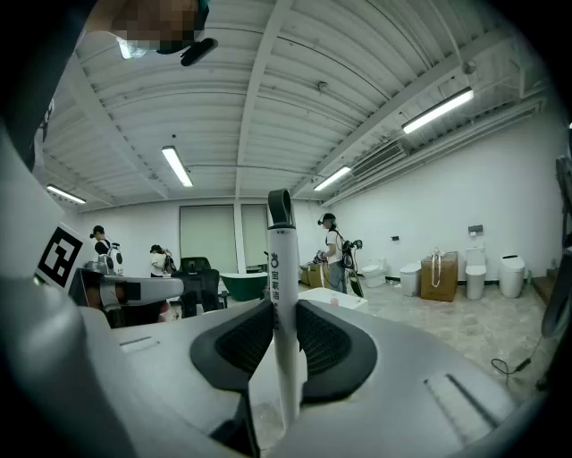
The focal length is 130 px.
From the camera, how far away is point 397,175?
7.527 feet

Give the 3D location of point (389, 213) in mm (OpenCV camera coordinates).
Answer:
(2369, -428, 2642)

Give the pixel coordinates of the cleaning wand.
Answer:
[281, 268]

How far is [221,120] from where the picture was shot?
1.302 metres

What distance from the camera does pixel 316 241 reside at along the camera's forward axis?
164.87 inches

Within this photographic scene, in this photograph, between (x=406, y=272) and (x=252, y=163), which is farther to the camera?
(x=252, y=163)

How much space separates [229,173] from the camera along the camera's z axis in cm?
251.5

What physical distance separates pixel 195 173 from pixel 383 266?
4428 millimetres

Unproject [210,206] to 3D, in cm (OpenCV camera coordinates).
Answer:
(-206.0, -69.6, 331.6)

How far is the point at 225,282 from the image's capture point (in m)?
2.651

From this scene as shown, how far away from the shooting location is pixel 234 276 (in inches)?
106.02

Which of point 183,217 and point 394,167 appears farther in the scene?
point 183,217

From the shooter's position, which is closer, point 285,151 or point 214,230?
point 285,151

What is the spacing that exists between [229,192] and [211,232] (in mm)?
1129

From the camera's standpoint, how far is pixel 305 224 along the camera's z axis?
4155 mm

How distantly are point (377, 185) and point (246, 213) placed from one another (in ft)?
11.552

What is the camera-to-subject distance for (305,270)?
3474 millimetres

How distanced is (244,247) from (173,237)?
1.887 meters
